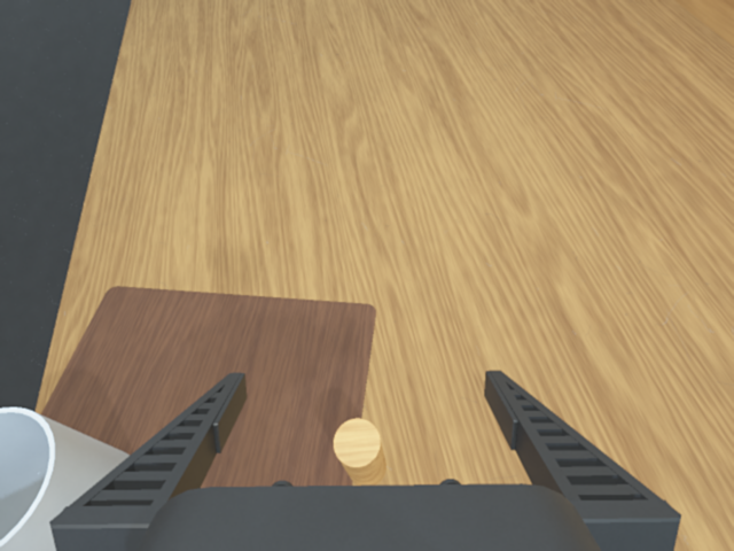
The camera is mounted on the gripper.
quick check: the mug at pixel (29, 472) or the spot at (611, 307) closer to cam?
the mug at pixel (29, 472)
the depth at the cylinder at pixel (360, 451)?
29.4 centimetres
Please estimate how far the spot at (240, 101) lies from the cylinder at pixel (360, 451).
55.2 centimetres
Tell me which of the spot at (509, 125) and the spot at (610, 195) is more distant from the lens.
the spot at (509, 125)
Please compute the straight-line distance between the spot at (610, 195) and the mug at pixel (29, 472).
60.3 centimetres
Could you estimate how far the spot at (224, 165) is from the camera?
58.3 centimetres
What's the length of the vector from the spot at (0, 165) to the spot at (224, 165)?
169.9 centimetres
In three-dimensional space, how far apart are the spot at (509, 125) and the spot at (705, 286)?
28.8 centimetres
